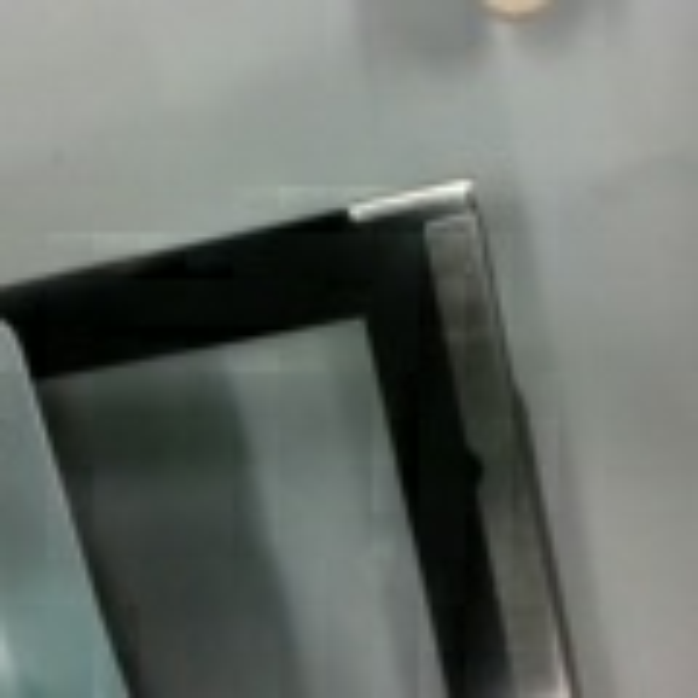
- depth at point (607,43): 22.8cm.
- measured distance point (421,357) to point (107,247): 10.2cm.
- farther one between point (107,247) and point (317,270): Point (107,247).
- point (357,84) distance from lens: 23.1cm.
